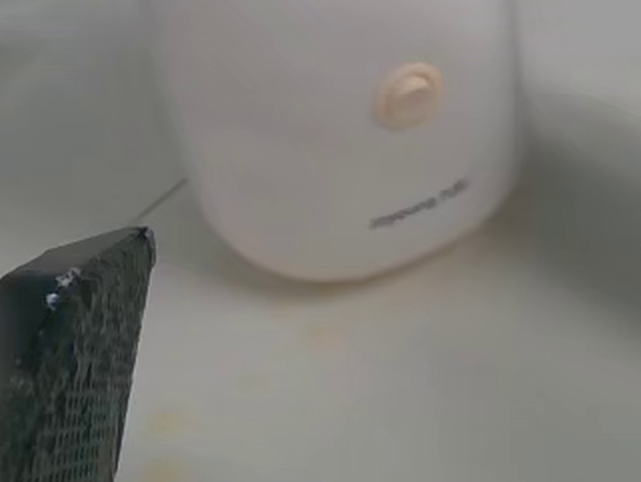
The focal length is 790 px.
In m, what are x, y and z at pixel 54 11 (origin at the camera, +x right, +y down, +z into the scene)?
(-0.151, -0.131, 0.438)

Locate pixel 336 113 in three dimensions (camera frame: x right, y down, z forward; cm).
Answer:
(0.4, -3.8, 23.3)

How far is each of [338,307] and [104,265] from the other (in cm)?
20.6

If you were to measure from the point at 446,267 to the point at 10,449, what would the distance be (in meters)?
0.237

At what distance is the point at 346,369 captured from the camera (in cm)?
26.9

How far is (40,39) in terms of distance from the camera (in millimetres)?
423

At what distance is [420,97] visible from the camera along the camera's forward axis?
0.234 metres

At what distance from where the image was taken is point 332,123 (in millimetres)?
236

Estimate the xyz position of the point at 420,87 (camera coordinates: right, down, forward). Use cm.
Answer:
(2.9, -4.6, 23.1)

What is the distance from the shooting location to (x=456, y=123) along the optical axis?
249 mm

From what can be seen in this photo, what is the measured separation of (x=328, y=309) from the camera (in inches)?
11.26

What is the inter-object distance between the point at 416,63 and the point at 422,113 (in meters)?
0.018

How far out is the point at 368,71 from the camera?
8.81 inches

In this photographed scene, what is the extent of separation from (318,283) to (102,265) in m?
0.213

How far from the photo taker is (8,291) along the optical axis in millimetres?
74

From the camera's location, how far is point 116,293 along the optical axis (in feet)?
0.283

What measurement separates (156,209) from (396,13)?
0.154 m
